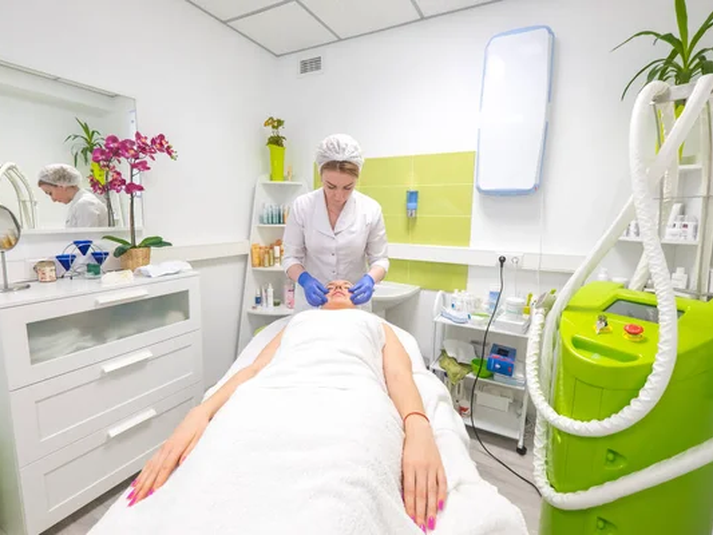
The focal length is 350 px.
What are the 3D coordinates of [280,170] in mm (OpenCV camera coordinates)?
(-551, -698, 2535)

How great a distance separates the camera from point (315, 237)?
5.72ft

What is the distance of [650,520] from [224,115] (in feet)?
8.70

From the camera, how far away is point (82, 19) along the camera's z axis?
157cm

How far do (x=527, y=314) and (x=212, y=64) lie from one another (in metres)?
2.40

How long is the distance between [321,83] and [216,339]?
1958 mm

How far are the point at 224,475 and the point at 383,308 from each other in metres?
1.71

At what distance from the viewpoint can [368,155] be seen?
2418 mm

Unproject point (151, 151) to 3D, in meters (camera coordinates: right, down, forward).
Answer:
(-0.99, -0.56, 1.69)

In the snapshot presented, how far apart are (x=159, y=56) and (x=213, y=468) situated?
2.15m

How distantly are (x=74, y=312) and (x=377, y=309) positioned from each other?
1.52 m

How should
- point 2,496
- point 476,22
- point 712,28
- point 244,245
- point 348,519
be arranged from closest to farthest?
point 348,519, point 2,496, point 712,28, point 476,22, point 244,245

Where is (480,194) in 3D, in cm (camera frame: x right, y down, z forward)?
(74, -43, 211)

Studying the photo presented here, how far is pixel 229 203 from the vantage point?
240 cm

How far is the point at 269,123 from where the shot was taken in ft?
8.14

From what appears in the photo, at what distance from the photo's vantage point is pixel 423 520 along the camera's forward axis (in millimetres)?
646

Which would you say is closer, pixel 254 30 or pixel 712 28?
pixel 712 28

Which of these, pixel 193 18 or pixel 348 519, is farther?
pixel 193 18

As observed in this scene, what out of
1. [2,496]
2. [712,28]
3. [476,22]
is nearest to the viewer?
[2,496]

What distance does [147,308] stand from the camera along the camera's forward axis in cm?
166

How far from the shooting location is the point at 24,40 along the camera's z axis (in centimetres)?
141

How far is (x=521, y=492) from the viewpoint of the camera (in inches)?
61.7
